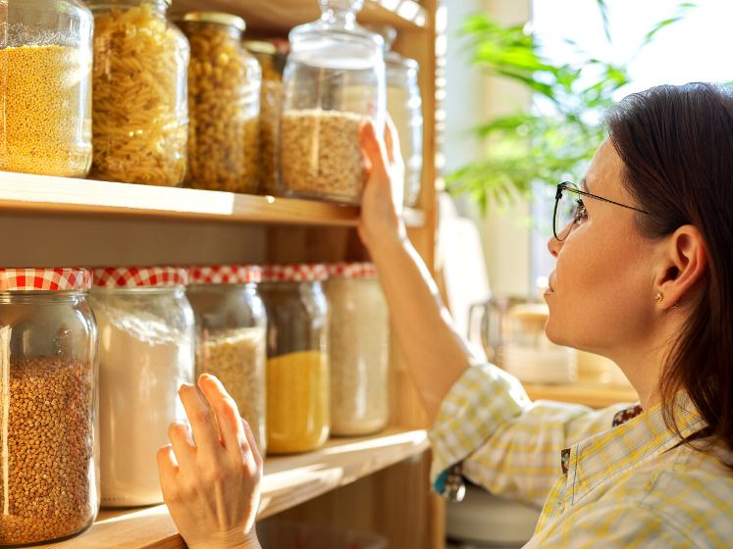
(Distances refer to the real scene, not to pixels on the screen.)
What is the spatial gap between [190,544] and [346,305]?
0.48 m

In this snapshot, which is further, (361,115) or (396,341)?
(396,341)

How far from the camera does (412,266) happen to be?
1207mm

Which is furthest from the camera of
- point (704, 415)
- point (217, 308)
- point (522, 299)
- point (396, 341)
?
point (522, 299)

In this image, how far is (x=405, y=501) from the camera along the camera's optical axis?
1376 mm

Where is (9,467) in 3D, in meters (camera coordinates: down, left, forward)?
(0.16, 0.30, 0.77)

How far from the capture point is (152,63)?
88 centimetres

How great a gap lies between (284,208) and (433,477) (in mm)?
442

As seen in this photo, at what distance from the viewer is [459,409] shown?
47.3 inches

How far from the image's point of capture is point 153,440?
3.02 feet

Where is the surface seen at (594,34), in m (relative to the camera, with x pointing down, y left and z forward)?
(-0.53, -0.50, 2.02)

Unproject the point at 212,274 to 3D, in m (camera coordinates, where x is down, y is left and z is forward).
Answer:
(0.00, 0.17, 1.01)

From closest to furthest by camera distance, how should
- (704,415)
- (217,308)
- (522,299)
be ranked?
(704,415) < (217,308) < (522,299)

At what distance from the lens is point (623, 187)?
87 cm

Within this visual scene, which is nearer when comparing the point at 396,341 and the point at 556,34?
the point at 396,341

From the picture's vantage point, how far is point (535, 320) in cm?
159

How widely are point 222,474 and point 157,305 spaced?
197 millimetres

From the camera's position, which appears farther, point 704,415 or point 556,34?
point 556,34

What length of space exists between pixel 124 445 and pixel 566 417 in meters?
0.56

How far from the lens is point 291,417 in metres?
1.15

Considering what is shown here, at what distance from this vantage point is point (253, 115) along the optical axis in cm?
104

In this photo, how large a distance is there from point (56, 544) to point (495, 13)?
1.64 meters

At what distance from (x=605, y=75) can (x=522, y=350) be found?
522mm
